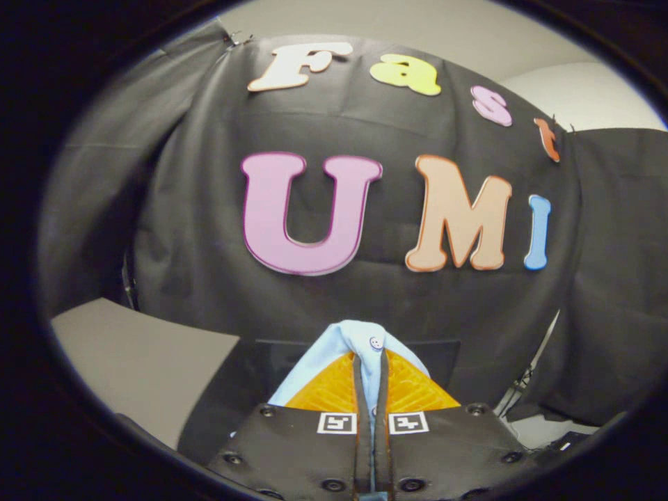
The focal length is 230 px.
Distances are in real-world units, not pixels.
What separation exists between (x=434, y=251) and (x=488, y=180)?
0.293 meters

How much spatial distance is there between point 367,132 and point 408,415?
568 mm

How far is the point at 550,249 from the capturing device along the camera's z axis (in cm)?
55.3

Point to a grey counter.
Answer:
(142, 362)

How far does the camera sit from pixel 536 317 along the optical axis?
1.883 feet

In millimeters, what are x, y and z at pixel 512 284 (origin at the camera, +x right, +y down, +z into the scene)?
(552, 119, 548)

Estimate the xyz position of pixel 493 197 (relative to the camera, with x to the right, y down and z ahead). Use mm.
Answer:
(433, -179, 505)

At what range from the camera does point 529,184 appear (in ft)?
1.698

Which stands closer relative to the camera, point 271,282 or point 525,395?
point 271,282

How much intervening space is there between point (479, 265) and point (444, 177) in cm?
28.9

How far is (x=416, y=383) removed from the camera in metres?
0.083

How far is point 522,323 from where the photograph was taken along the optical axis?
1.868ft

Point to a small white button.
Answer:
[376,343]

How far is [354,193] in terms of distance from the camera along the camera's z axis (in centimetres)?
47.4

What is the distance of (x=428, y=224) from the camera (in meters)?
0.498

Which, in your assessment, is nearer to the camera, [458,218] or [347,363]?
[347,363]

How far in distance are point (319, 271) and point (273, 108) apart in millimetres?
482

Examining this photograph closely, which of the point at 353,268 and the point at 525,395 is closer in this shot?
the point at 353,268

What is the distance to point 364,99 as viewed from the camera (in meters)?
0.461
